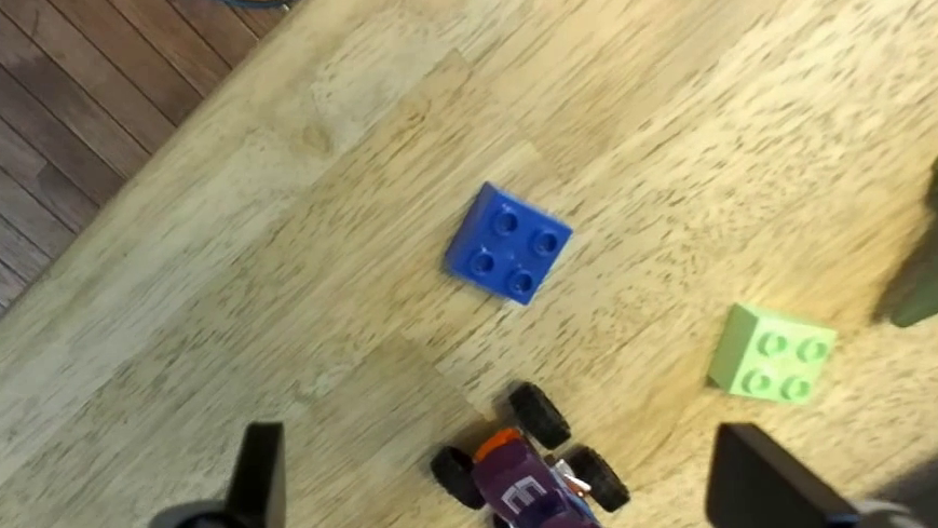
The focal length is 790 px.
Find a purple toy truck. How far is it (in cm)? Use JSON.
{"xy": [547, 512], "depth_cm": 29.5}
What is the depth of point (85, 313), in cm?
30.9
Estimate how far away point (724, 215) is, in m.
0.295
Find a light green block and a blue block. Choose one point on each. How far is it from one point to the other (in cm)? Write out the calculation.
Light green block: pixel (778, 355), depth ≈ 29.5 cm
Blue block: pixel (508, 244), depth ≈ 28.0 cm
Gap in the image plane ≈ 11.1 cm
Depth gap = 29.5 - 28.0 = 1.5 cm
Distance = sqrt(gap in the image plane^2 + depth gap^2) = sqrt(11.1^2 + 1.5^2) = 11.2 cm
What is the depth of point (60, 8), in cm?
111.8
